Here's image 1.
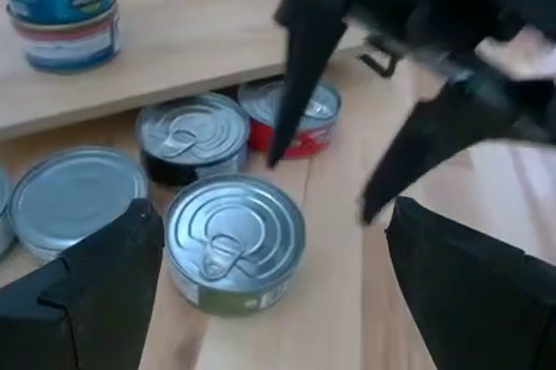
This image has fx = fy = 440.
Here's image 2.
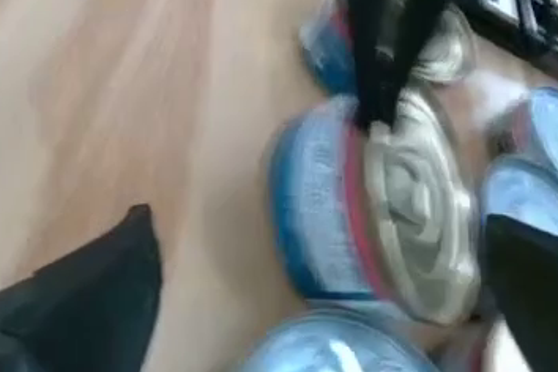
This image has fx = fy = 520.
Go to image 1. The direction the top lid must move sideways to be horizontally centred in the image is right.
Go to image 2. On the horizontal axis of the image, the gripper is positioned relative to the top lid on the left.
